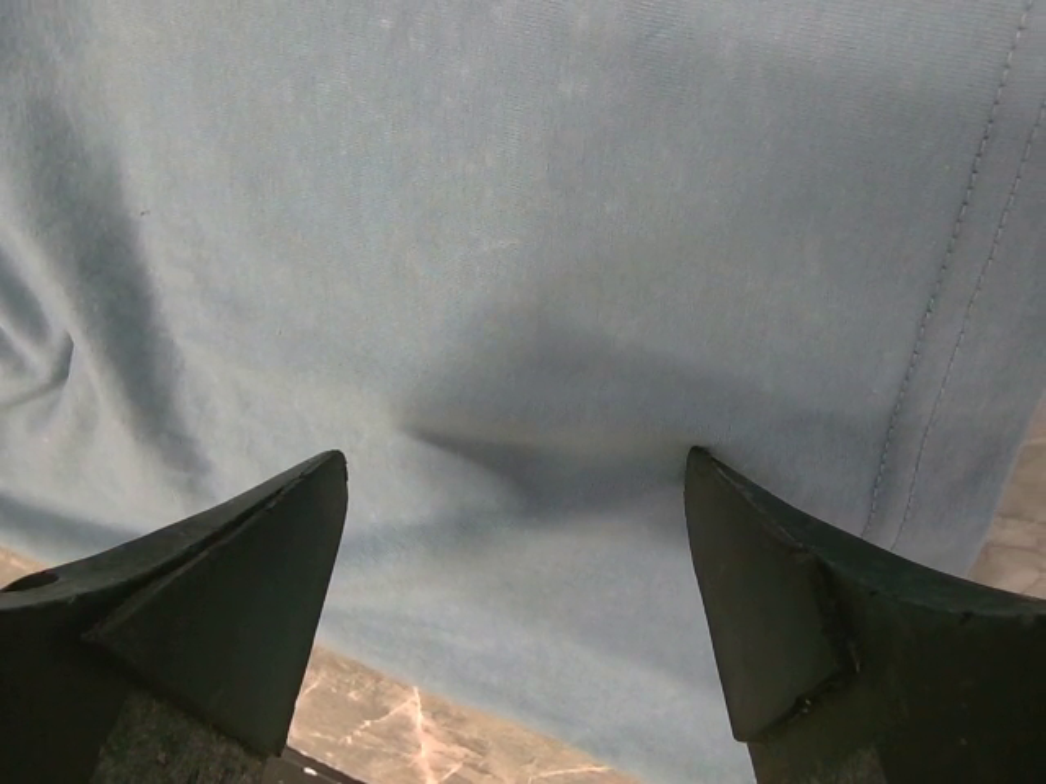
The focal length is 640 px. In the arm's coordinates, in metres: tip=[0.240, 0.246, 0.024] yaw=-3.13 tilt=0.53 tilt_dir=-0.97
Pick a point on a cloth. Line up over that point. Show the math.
Cloth: at (523, 213)
Going straight down, the gripper lands at: (532, 440)
Gap right in the picture ≈ -0.001 m
Gap up in the picture ≈ 0.056 m
Picture right, in the arm's axes = (cos(yaw), sin(yaw)) = (cos(-3.13), sin(-3.13)) = (-1.000, -0.012)
Picture up, in the arm's axes = (-sin(yaw), cos(yaw)) = (0.012, -1.000)
Move = gap right × picture right + gap up × picture up = -0.001 × (-1.000, -0.012) + 0.056 × (0.012, -1.000) = (0.002, -0.056) m
New position = tip + move = (0.240, 0.246) + (0.002, -0.056) = (0.242, 0.190) m
Length of the move = √(0.002² + (-0.056)²) = 0.056 m
Lined up before the move (within 0.02 m)? 0.056 ≥ 0.02, so no
